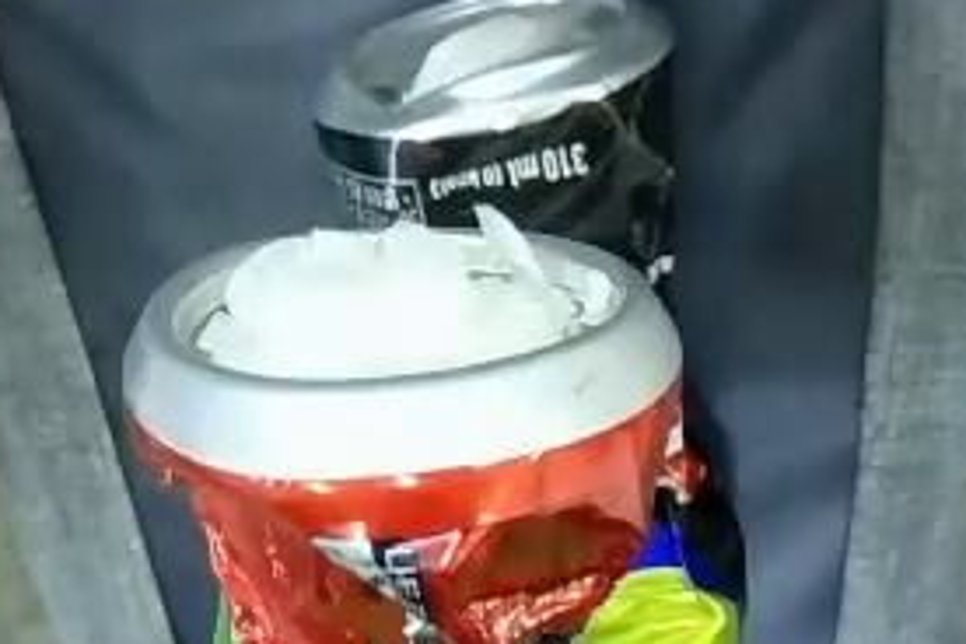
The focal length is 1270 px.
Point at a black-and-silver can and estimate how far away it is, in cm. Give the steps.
Location: (523, 103)
Opposite edges: (320, 129), (670, 129)
Size in pixels = 670 - 320 = 350 px
True size: about 5.2 cm
Depth = focal length * true size / size in pixels = 1270 * 5.2 / 350 = 18.9 cm
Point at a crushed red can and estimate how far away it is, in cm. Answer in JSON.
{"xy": [421, 533], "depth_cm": 10.4}
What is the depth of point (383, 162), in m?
0.178
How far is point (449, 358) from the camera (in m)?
0.109
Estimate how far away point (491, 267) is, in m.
0.117
